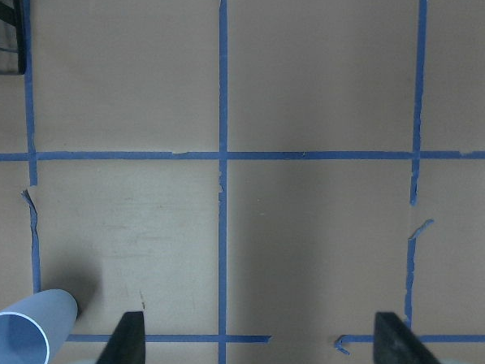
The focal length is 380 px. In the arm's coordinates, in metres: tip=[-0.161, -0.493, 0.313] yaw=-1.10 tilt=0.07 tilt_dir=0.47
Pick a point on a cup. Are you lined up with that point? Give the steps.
Cup: pixel (22, 338)
Where the gripper would land: (239, 220)
Error right in the image ~ -0.262 m
Error up in the image ~ -0.129 m
Image right, in the arm's axes = (cos(yaw), sin(yaw)) = (cos(-1.10), sin(-1.10)) = (0.454, -0.891)
Image up, in the arm's axes = (-sin(yaw), cos(yaw)) = (0.891, 0.454)
Move = error right * image right + error up * image up = -0.262 * (0.454, -0.891) + (-0.129) * (0.891, 0.454) = (-0.234, 0.175) m
Target = tip + move = (-0.161, -0.493) + (-0.234, 0.175) = (-0.395, -0.318) m
Length of the move = sqrt((-0.234)**2 + 0.175**2) = 0.292 m
Lined up (within 0.02 m)? 0.292 >= 0.02, so no
